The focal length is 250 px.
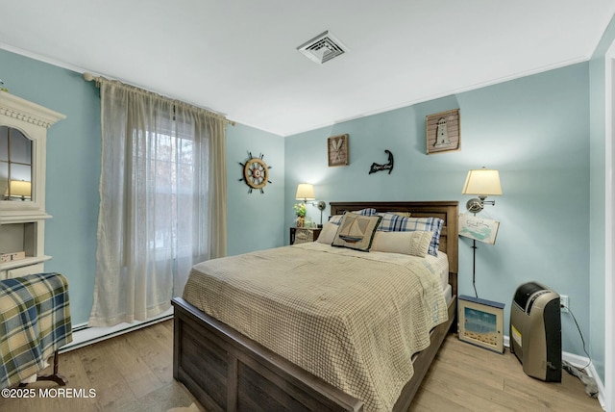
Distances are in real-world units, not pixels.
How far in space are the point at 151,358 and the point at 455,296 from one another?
2.90m

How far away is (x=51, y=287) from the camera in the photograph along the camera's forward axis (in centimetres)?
141

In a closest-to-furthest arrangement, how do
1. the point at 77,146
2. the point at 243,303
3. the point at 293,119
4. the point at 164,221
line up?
the point at 243,303, the point at 77,146, the point at 164,221, the point at 293,119

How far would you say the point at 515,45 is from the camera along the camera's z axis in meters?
1.92

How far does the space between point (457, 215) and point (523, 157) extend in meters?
0.75

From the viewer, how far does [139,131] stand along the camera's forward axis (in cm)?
254

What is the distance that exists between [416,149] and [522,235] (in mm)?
1332

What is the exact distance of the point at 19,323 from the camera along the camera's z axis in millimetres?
1220

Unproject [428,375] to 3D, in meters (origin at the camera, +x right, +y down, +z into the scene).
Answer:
(0.90, 1.27, 1.85)

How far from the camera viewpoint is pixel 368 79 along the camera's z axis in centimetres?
245

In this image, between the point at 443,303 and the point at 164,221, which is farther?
the point at 164,221

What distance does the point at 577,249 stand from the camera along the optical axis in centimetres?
207

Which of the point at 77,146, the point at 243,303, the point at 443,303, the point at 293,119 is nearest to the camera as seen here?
the point at 243,303

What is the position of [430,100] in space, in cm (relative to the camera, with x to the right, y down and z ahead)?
(140, -120, 282)

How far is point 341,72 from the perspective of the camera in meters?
2.33

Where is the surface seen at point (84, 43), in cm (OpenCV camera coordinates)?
(-173, -125, 191)

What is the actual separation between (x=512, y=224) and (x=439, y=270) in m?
0.90

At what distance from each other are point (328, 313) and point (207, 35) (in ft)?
6.73

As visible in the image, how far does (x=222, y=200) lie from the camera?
3268 mm

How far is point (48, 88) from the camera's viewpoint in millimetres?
2135

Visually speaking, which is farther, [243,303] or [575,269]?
[575,269]

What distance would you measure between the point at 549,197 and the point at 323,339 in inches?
95.6

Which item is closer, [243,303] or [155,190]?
[243,303]
